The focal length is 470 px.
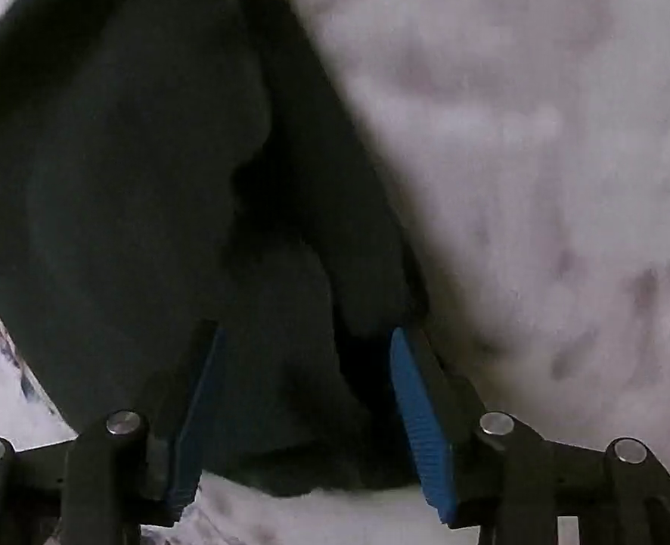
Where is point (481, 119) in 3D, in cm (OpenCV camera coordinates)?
(3.5, -3.5, 10.1)

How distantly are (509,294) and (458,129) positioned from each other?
4.4 cm

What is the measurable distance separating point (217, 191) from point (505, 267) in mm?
87

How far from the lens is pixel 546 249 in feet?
0.349

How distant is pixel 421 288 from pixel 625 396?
0.069m

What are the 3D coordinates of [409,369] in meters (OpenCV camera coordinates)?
(0.017, 0.023, 0.105)

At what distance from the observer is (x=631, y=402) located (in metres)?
0.109

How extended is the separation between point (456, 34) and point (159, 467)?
0.354 ft

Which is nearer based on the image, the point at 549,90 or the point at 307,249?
the point at 549,90

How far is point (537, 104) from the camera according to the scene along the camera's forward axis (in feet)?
0.308

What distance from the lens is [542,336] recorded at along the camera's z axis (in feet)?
0.374

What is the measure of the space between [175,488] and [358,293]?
7.6cm

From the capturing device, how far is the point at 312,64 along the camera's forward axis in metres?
0.116

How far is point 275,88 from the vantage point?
0.121 m

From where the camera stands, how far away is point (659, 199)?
89 mm

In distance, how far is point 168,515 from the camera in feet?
0.217

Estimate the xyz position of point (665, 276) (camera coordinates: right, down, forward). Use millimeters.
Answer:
(82, 4, 95)

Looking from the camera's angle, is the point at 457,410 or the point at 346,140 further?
the point at 346,140

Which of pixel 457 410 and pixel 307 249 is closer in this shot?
pixel 457 410

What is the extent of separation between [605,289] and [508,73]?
5.8cm

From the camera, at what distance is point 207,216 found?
0.143 metres
